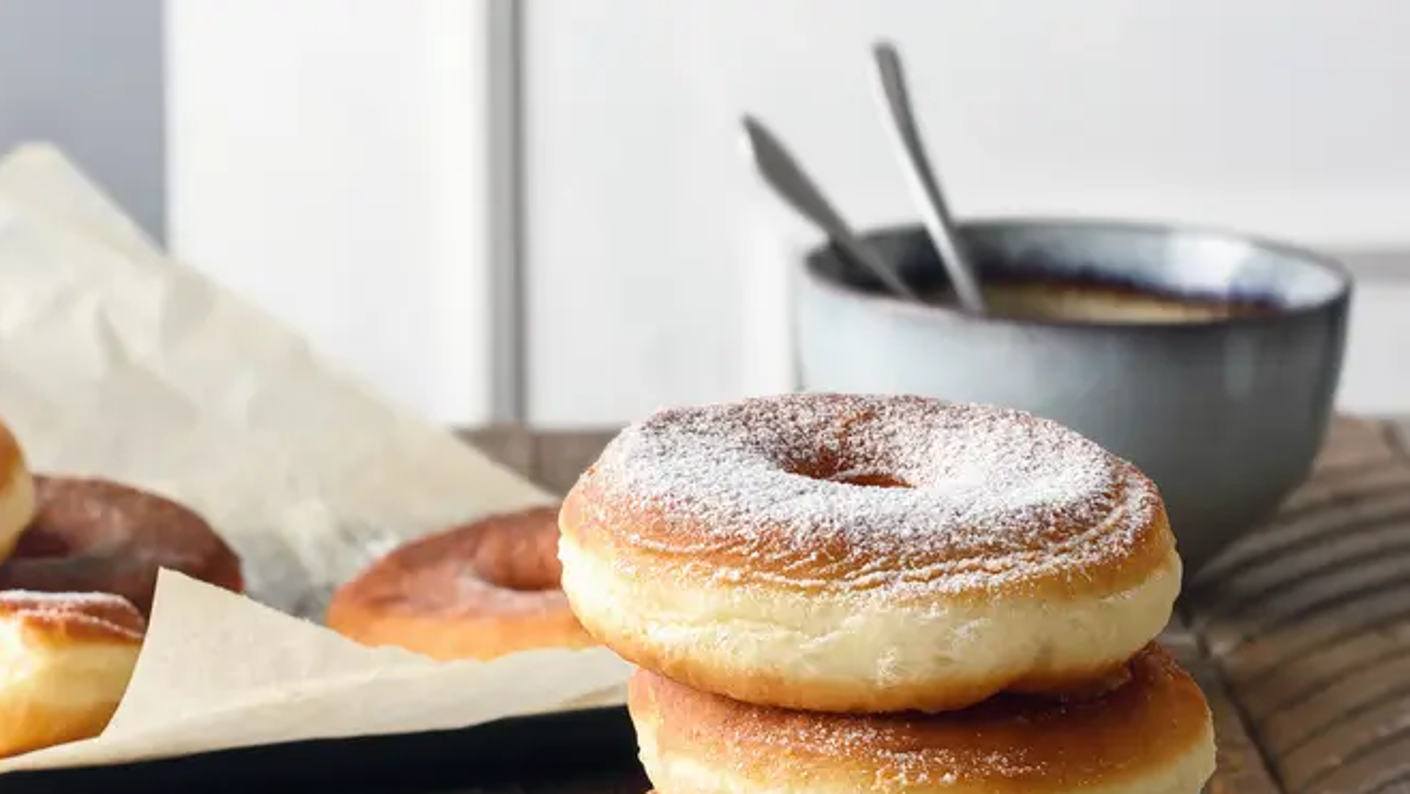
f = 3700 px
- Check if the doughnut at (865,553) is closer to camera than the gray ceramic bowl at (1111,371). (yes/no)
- yes
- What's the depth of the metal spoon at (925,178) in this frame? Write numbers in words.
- eight hundred ninety-four millimetres
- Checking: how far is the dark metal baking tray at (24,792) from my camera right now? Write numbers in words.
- seven hundred thirty-two millimetres
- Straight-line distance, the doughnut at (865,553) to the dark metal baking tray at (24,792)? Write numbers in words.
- two hundred eight millimetres
